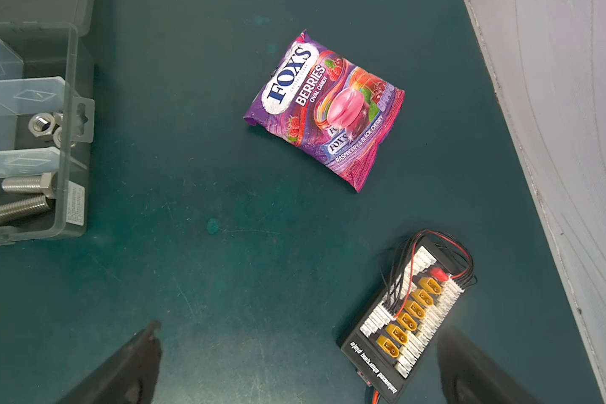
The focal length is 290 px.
As seen in the frame, should the black charging board @ column 407, row 322 be carried up or down to reach the purple candy bag @ column 322, row 111? up
Identify the direction, left or right, in which the black charging board @ column 407, row 322 must move to be horizontally centred in the picture. left
Which side should the gripper move toward to decrease its distance from the purple candy bag @ column 322, row 111? right
